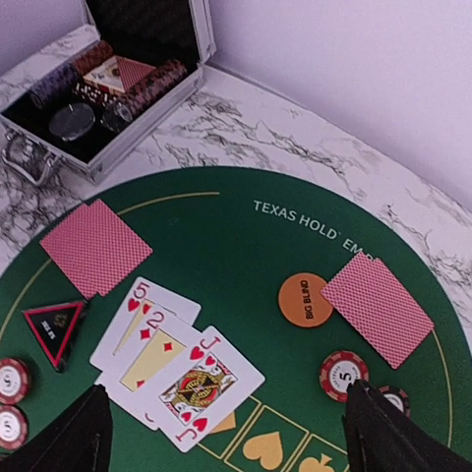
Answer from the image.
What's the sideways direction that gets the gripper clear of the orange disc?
left
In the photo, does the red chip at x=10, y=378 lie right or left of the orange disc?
left
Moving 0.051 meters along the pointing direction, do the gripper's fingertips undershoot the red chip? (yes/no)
yes
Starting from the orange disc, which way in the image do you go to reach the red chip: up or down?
down
